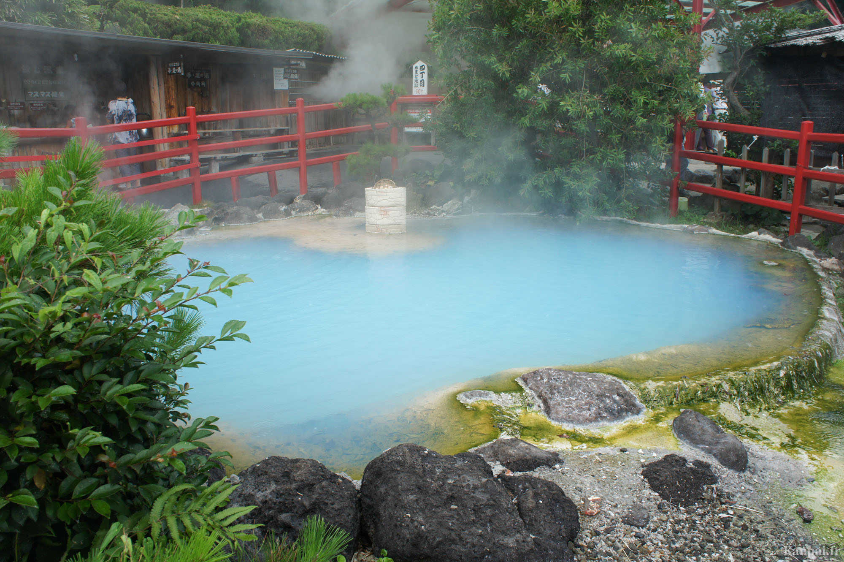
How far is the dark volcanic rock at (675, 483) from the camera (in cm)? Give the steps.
Opposite edges: (653, 461), (693, 504)
Real size ~ 29.6 cm
Size in the image = sqrt((693 - 653)**2 + (504 - 461)**2) = 59 px
Focal length ~ 640 px
Distance from the camera = focal length * real size / size in the image = 640 * 29.6 / 59 = 321.1 cm
